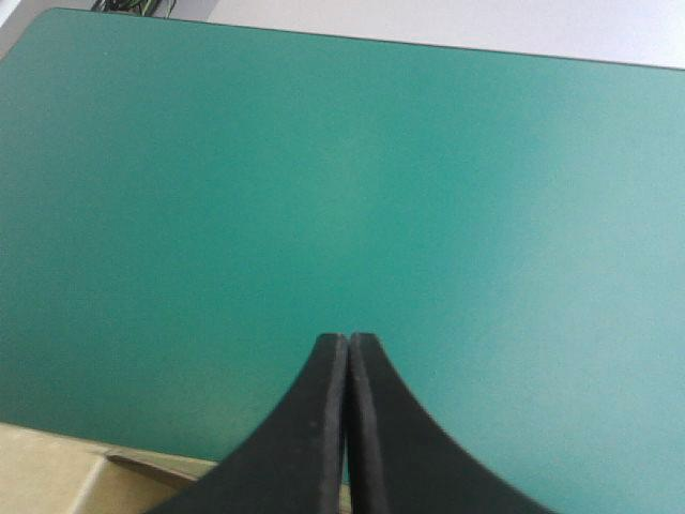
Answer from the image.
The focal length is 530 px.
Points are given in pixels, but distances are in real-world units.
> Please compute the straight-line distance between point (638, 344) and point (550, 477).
8.4 centimeters
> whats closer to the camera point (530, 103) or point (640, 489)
point (640, 489)
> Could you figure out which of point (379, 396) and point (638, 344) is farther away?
point (638, 344)
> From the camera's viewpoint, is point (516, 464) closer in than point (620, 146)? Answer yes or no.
yes
